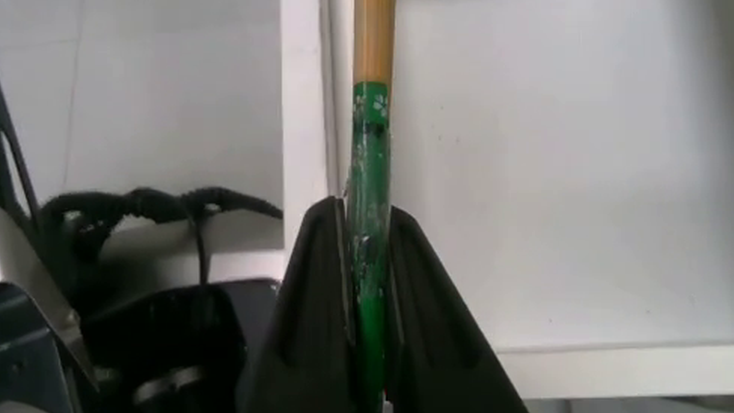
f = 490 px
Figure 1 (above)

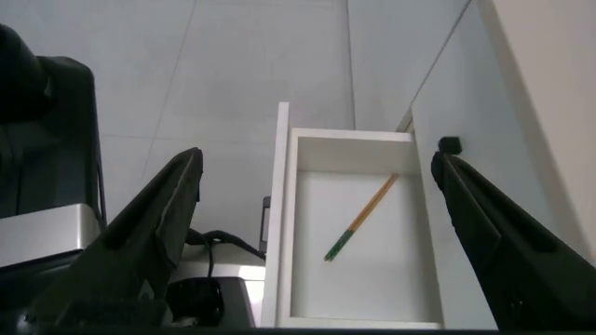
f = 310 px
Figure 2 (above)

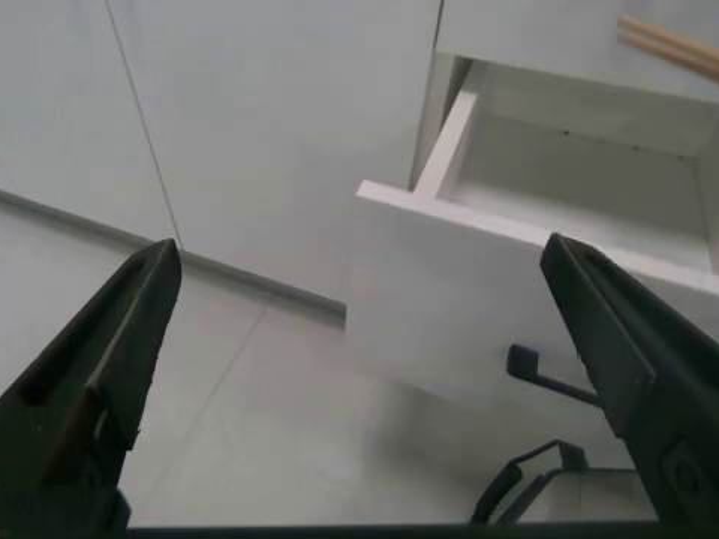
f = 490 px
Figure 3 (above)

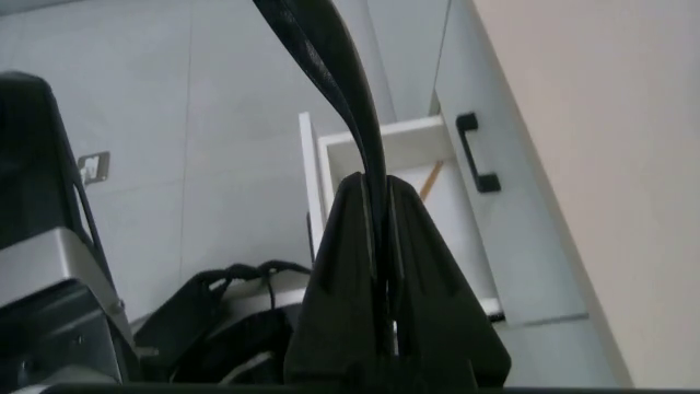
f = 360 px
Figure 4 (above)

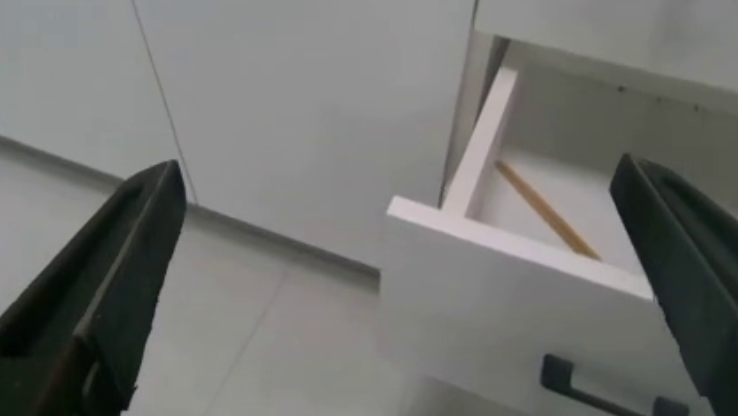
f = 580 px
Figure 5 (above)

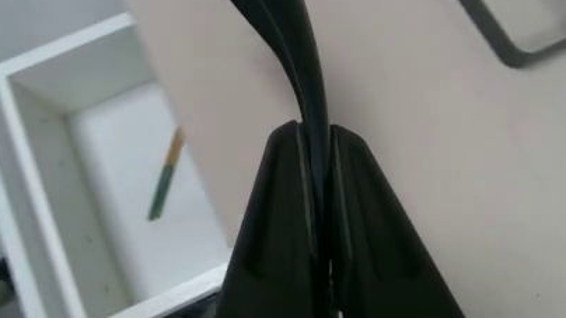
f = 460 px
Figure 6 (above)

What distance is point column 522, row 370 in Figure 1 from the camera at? Depth: 8.2 in.
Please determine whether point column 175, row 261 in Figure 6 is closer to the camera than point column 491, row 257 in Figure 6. No.
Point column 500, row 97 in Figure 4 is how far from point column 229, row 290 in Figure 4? They're about 29.0 in apart.
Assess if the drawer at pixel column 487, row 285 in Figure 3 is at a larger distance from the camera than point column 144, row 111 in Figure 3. No.
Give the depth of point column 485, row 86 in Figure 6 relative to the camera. Roughly 9.9 in from the viewpoint.
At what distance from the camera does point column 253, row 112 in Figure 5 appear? 28.6 in from the camera.
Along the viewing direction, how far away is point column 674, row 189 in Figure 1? 14.8 in, roughly.
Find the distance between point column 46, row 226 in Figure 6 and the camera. The camera is 19.1 in from point column 46, row 226 in Figure 6.
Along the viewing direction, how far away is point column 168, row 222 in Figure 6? Its depth is about 24.5 in.
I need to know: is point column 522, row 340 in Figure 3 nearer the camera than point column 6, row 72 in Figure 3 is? Yes.
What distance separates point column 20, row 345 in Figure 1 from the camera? Close to 10.9 in.
